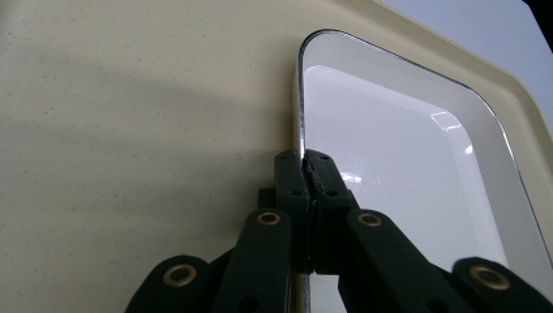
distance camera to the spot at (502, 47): 0.33 meters
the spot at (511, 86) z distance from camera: 0.27 meters
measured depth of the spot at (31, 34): 0.09 meters
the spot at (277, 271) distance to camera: 0.06 meters
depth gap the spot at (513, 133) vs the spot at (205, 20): 0.12 meters
